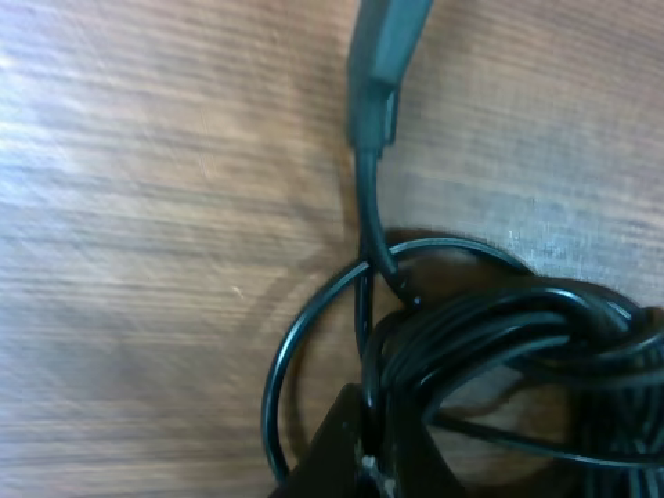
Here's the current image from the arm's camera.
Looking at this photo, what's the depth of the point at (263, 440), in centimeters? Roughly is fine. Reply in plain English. Measured from the camera, the point at (263, 440) is 10 cm away.
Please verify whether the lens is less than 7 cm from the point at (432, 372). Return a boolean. False
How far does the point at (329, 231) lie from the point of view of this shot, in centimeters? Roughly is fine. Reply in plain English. Relative to the camera, the point at (329, 231) sits at a depth of 10 cm.
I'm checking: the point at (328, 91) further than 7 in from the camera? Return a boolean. False
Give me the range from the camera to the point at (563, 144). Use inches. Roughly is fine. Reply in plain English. The camera is separated from the point at (563, 144) by 4 in.
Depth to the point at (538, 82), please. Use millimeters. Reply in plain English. Relative to the camera, the point at (538, 82) sits at a depth of 109 mm.
